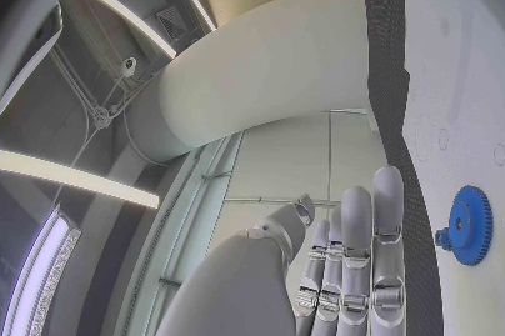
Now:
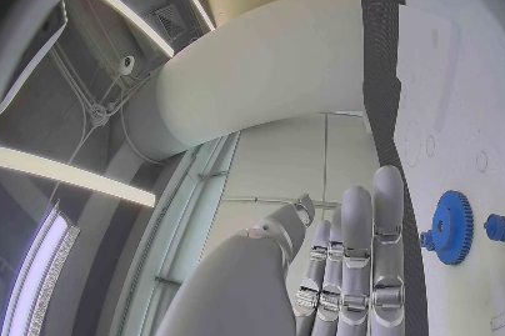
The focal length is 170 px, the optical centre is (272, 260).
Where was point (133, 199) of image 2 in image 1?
[136, 200]
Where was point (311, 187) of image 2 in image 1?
[316, 186]
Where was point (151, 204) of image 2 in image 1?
[155, 205]
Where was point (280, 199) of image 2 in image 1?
[284, 198]
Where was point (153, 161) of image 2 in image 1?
[156, 163]
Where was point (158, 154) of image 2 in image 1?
[161, 155]
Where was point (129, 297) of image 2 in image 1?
[133, 299]
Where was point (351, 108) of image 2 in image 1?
[355, 105]
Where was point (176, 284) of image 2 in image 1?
[179, 285]
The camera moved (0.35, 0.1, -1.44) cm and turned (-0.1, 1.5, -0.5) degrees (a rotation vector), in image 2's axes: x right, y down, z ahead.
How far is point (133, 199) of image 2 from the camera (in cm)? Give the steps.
Match in image 1: (136, 200)
Lens distortion: too large to triangulate
Depth by eye ≈ 105.9 cm
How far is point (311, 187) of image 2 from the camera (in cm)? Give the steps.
Match in image 1: (316, 186)
Lens distortion: too large to triangulate
Depth by eye ≈ 119.8 cm
